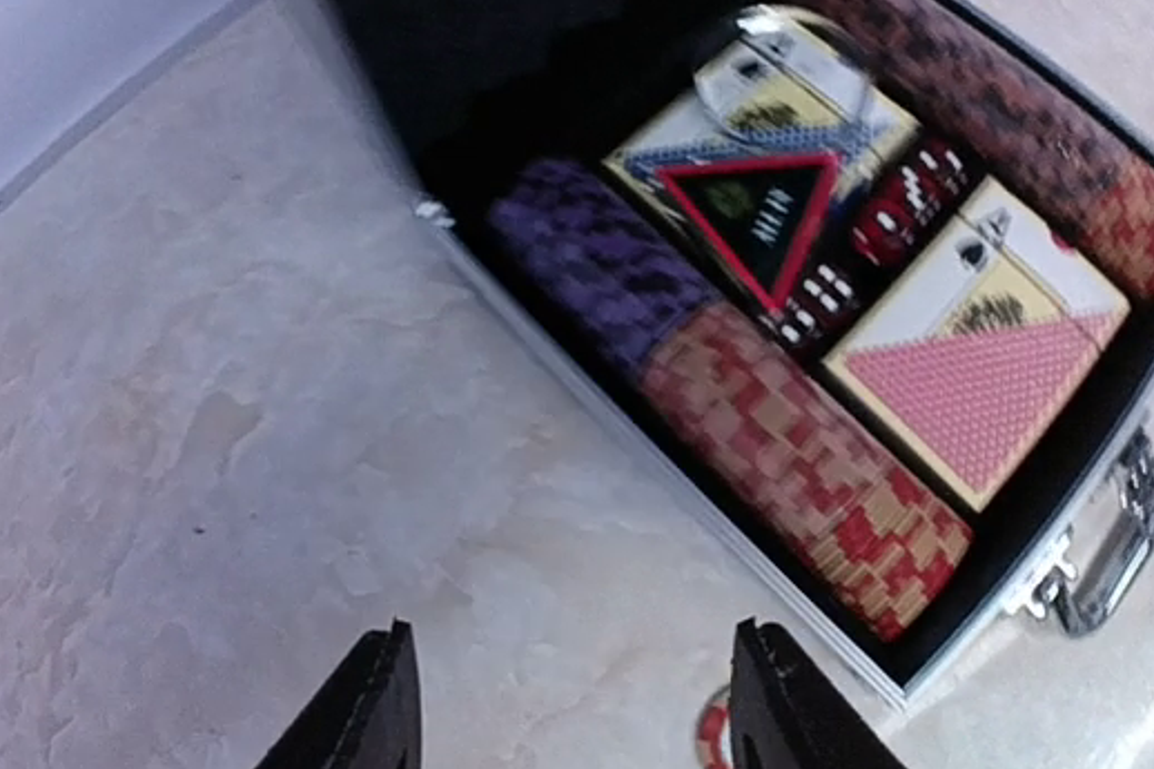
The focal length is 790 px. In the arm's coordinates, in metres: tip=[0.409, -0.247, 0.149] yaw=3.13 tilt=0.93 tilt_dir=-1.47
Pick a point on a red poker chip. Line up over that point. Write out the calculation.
Red poker chip: at (711, 741)
Going straight down, the gripper lands at: (639, 648)
Gap right in the picture: about 0.020 m
Gap up in the picture: about -0.031 m
Picture right, in the arm's axes = (cos(yaw), sin(yaw)) = (cos(3.13), sin(3.13)) = (-1.000, 0.012)
Picture up, in the arm's axes = (-sin(yaw), cos(yaw)) = (-0.012, -1.000)
Move = gap right * picture right + gap up * picture up = 0.020 * (-1.000, 0.012) + (-0.031) * (-0.012, -1.000) = (-0.020, 0.031) m
New position = tip + move = (0.409, -0.247) + (-0.020, 0.031) = (0.389, -0.216) m
Length of the move = sqrt((-0.020)^2 + 0.031^2) = 0.037 m
Lined up before moving (within 0.02 m)? 0.037 >= 0.02, so no
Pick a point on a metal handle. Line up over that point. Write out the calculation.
Metal handle: at (1152, 484)
Going straight down, the gripper lands at: (639, 648)
Gap right in the picture: about 0.167 m
Gap up in the picture: about 0.028 m
Picture right, in the arm's axes = (cos(yaw), sin(yaw)) = (cos(3.13), sin(3.13)) = (-1.000, 0.012)
Picture up, in the arm's axes = (-sin(yaw), cos(yaw)) = (-0.012, -1.000)
Move = gap right * picture right + gap up * picture up = 0.167 * (-1.000, 0.012) + 0.028 * (-0.012, -1.000) = (-0.167, -0.026) m
New position = tip + move = (0.409, -0.247) + (-0.167, -0.026) = (0.242, -0.273) m
Length of the move = sqrt((-0.167)^2 + (-0.026)^2) = 0.169 m
Lined up before moving (within 0.02 m)? 0.169 >= 0.02, so no
